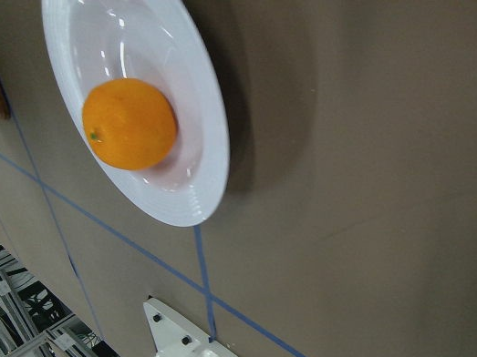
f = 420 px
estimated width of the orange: 6.8 centimetres
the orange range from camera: 31.0 centimetres
